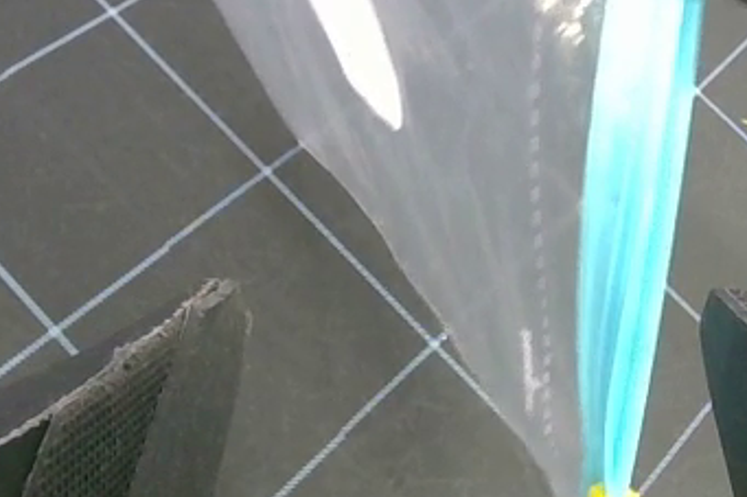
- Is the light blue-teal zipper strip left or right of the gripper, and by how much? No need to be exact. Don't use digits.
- Three centimetres to the right.
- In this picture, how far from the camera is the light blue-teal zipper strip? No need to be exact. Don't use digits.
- Fifteen centimetres.
